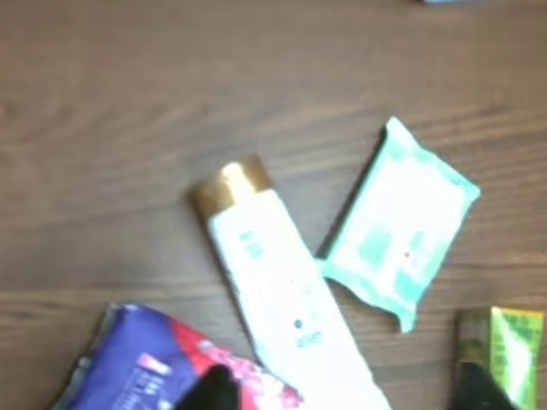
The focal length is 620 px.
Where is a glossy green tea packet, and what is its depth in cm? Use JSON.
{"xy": [416, 197], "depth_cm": 44.7}
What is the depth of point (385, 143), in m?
0.452
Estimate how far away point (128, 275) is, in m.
0.403
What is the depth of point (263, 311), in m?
0.391
